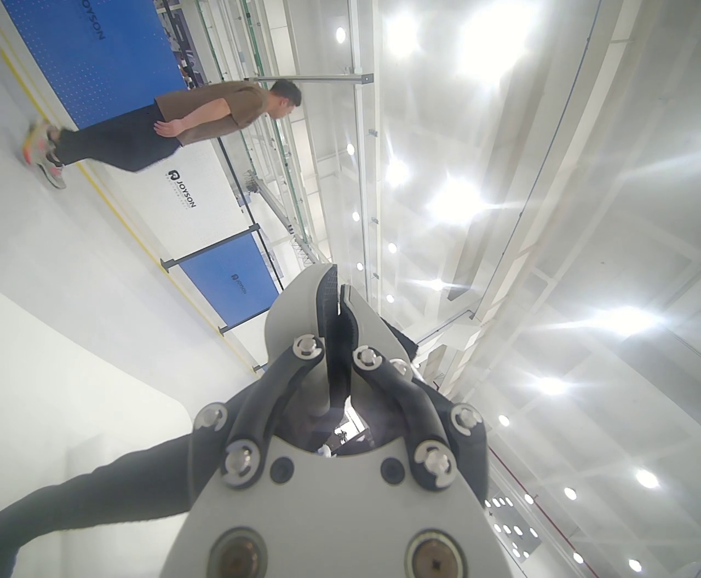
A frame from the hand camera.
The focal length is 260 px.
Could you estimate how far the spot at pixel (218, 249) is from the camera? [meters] approx. 3.288 m
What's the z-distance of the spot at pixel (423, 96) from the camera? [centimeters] approx. 309.0 cm
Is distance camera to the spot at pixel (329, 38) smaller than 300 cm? no
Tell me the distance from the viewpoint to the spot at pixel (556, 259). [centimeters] approx. 286.5 cm
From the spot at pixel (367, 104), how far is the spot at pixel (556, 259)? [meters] approx. 3.269 m
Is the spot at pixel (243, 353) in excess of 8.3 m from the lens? no
